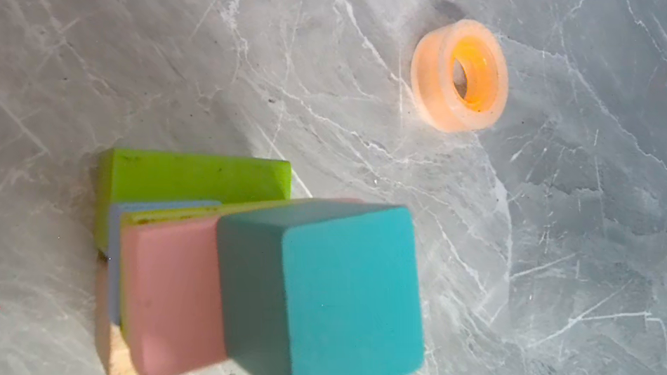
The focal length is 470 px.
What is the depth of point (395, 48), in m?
0.235
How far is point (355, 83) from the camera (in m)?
0.221
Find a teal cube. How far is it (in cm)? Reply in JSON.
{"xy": [321, 310], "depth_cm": 8.1}
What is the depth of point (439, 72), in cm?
22.5
